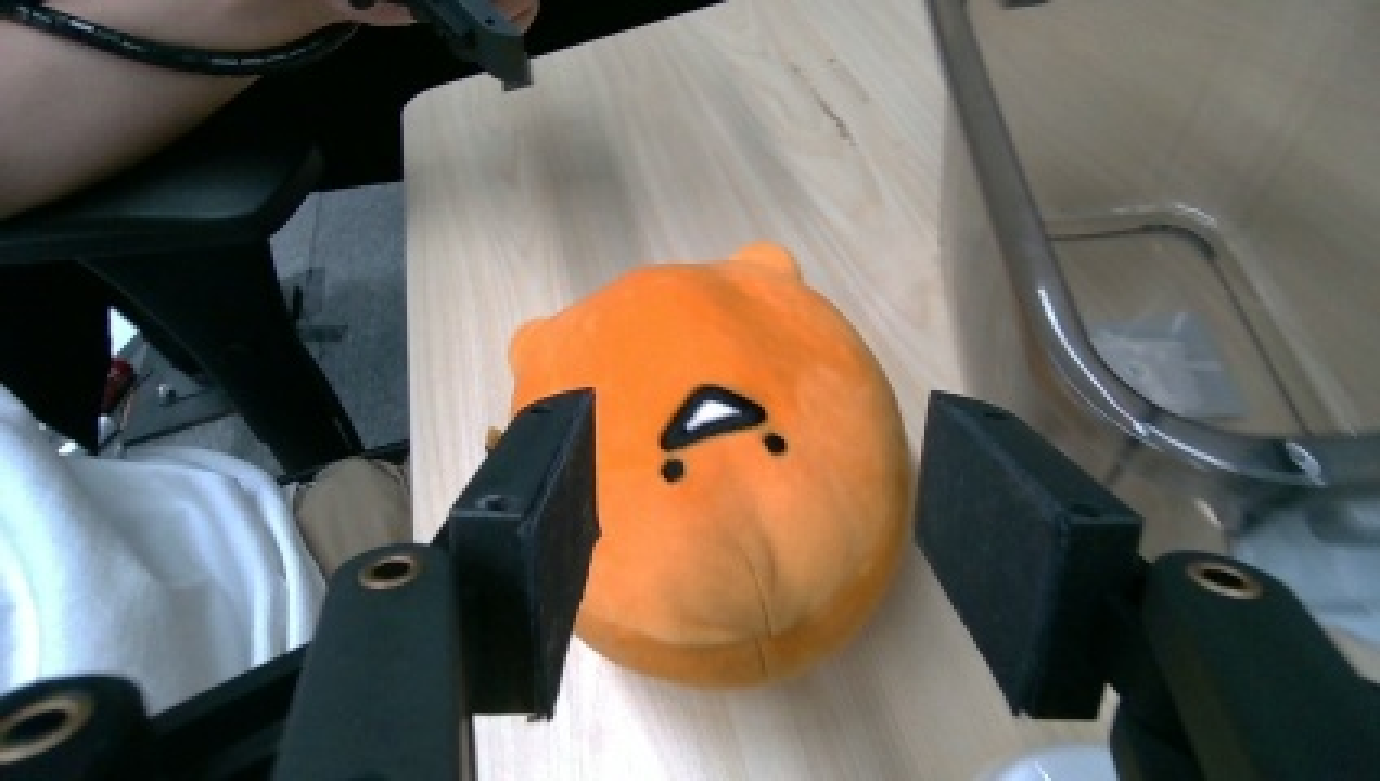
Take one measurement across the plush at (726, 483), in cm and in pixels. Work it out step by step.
Physical span ≈ 12.5 cm
Edge pixels: (664, 264), (782, 677)
Span in pixels = √((782 - 664)² + (677 - 264)²) = 430 px
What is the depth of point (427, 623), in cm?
6.0
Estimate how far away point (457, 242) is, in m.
0.404
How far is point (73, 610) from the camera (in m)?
0.270
